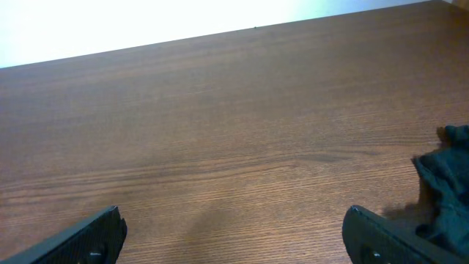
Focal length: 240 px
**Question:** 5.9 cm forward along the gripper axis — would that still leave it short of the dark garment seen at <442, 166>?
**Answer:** Yes

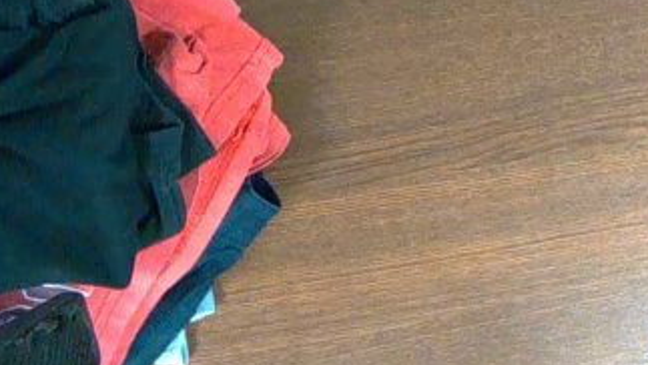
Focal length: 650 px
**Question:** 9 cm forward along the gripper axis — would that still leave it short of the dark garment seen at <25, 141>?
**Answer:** Yes

